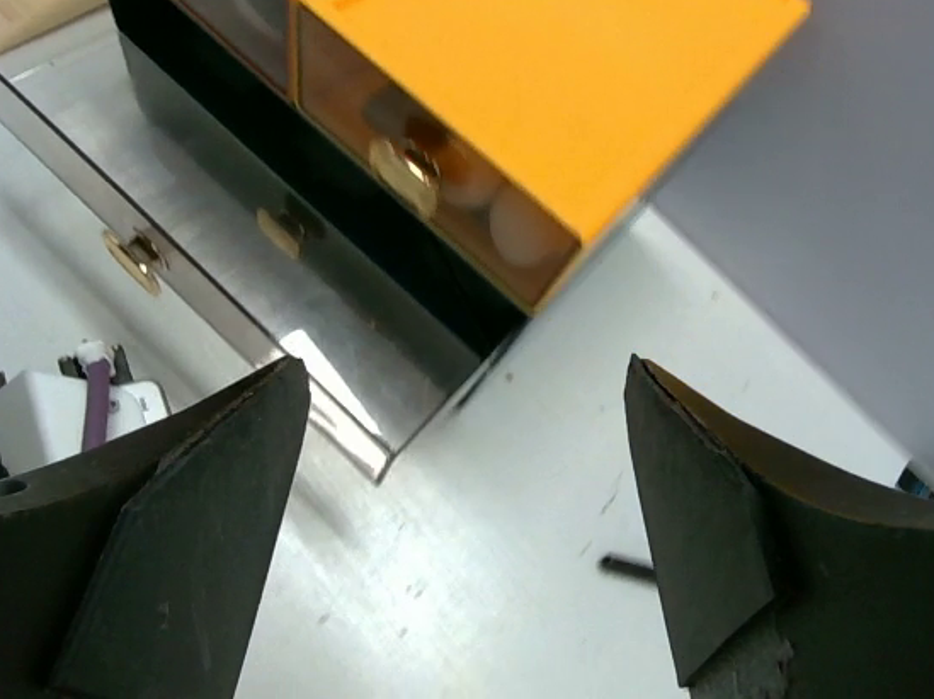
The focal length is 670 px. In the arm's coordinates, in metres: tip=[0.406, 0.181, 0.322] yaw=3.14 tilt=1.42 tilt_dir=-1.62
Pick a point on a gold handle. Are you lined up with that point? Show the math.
Gold handle: at (140, 257)
Where the gripper would land if lowered vertically: (338, 570)
Error right in the picture ~ -0.122 m
Error up in the picture ~ 0.119 m
Picture right, in the arm's axes = (cos(yaw), sin(yaw)) = (cos(3.14), sin(3.14)) = (-1.000, 0.002)
Picture up, in the arm's axes = (-sin(yaw), cos(yaw)) = (-0.002, -1.000)
Move = error right * picture right + error up * picture up = -0.122 * (-1.000, 0.002) + 0.119 * (-0.002, -1.000) = (0.122, -0.119) m
New position = tip + move = (0.406, 0.181) + (0.122, -0.119) = (0.528, 0.062) m
Distance to move = sqrt(0.122**2 + (-0.119)**2) = 0.170 m
Lined up (within 0.02 m)? 0.170 >= 0.02, so no
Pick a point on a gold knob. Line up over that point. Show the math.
Gold knob: at (404, 167)
Where the gripper would land if lowered vertically: (338, 570)
Error right in the picture ~ -0.008 m (as if seen from straight overhead; perspective puts the point's pixel right of the landing spot)
Error up in the picture ~ 0.134 m
Picture right, in the arm's axes = (cos(yaw), sin(yaw)) = (cos(3.14), sin(3.14)) = (-1.000, 0.002)
Picture up, in the arm's axes = (-sin(yaw), cos(yaw)) = (-0.002, -1.000)
Move = error right * picture right + error up * picture up = -0.008 * (-1.000, 0.002) + 0.134 * (-0.002, -1.000) = (0.008, -0.134) m
New position = tip + move = (0.406, 0.181) + (0.008, -0.134) = (0.414, 0.047) m
Distance to move = sqrt(0.008**2 + (-0.134)**2) = 0.134 m
Lined up before the move (within 0.02 m)? 0.134 >= 0.02, so no
